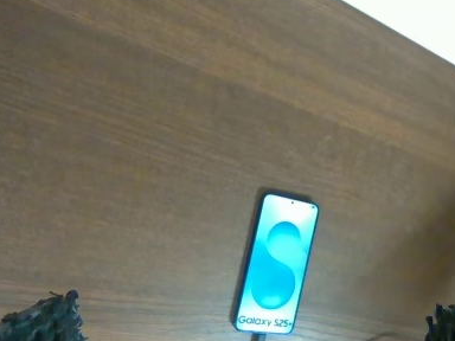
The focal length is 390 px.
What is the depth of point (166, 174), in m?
0.40
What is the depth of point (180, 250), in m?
0.41
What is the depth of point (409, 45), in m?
0.53
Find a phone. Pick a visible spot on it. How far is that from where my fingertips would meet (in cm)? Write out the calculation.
Where the fingertips would meet: at (259, 323), depth ≈ 9.5 cm
Phone: at (287, 220), depth ≈ 44.6 cm
Forward = object depth − fingertip depth = 44.6 − 9.5 = 35.1 cm
Right of the fingertips ≈ 2.9 cm
Down from the fingertips ≈ 0.5 cm
Total distance = √(forward² + right² + down²) = √(35.1² + 2.9² + 0.5²) = 35.2 cm
